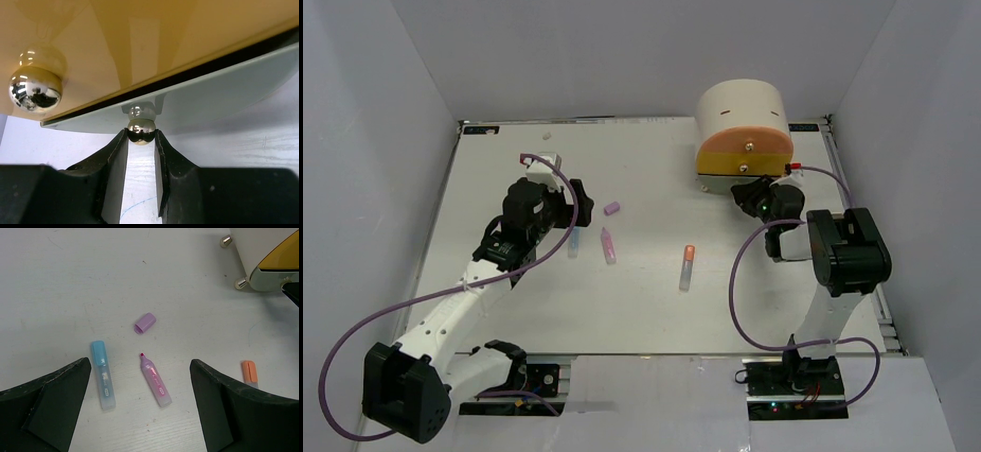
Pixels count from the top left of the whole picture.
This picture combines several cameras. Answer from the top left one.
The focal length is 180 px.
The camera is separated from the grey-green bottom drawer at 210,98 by 10 cm.
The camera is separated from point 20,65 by 8 cm.
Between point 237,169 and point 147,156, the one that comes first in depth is point 237,169.
